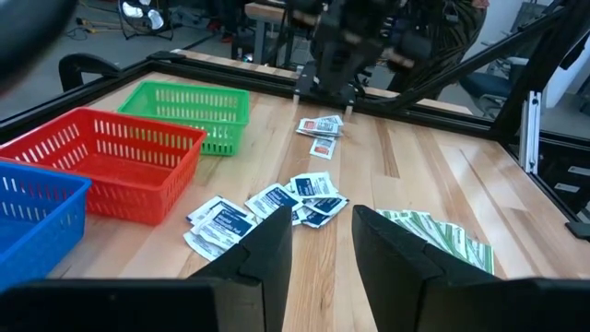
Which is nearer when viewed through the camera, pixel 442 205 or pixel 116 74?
pixel 442 205

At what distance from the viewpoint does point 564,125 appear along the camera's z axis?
9.959ft

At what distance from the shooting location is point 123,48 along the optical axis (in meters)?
3.28

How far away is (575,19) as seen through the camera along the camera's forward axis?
46.9 centimetres

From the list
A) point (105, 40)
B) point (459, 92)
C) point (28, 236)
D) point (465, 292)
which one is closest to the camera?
point (465, 292)

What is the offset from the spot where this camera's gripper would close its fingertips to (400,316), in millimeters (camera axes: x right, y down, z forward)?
(14, 15, -40)

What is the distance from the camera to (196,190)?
339 mm

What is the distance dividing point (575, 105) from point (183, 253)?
492.5 centimetres

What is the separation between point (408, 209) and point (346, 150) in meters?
0.14

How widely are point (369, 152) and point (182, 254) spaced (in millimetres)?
321

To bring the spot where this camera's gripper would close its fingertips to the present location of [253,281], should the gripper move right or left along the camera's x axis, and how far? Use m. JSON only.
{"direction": "left", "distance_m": 0.018}

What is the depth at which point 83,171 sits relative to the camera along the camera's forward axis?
33.2 cm

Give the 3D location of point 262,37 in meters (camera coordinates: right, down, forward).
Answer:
(-0.205, -0.774, 1.752)

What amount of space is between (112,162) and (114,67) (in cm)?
26.2

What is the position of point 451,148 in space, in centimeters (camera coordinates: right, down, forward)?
(27.8, -3.6, 53.5)

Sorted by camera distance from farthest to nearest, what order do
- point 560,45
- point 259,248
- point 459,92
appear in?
point 459,92 > point 560,45 > point 259,248

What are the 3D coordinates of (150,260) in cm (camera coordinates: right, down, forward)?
(-12.6, 7.9, 25.6)

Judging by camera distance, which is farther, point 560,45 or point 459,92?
point 459,92

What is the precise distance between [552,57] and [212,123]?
1.878 feet

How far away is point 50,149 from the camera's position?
302mm

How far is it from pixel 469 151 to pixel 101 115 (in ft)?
1.89

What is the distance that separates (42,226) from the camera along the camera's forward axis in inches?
7.90

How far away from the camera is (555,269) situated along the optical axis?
0.32 metres

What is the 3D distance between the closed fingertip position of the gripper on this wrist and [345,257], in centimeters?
19.9

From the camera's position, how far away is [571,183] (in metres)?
0.60

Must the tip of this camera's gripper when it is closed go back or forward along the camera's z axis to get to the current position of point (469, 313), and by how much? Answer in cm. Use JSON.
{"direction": "back", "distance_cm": 6.3}

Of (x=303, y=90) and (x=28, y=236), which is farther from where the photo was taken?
(x=303, y=90)
